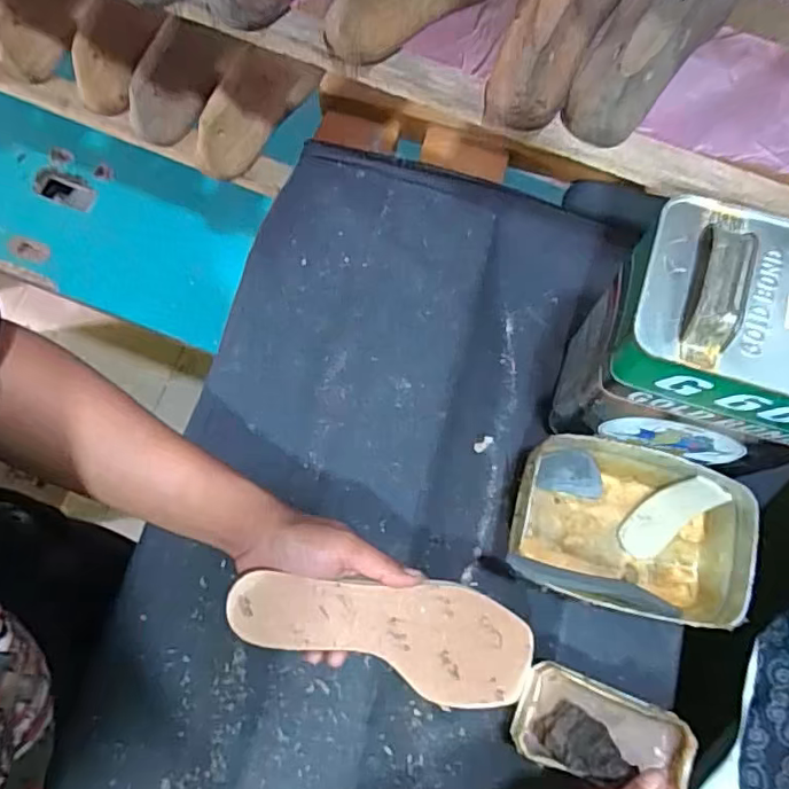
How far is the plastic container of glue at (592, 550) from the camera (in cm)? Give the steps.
Edges: (514, 504), (757, 558)
Actual span ≈ 20.1 cm
Span in the image = √((757 - 514)² + (558 - 504)²) = 249 px
Focal length ≈ 640 px
Depth = focal length · actual span / span in the image = 640 · 20.1 / 249 = 51.7 cm
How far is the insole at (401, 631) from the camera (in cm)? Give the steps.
Edges: (237, 579), (529, 675)
Actual span ≈ 22.9 cm
Span in the image = √((529 - 237)² + (675 - 579)²) = 307 px
Depth = focal length · actual span / span in the image = 640 · 22.9 / 307 = 47.7 cm
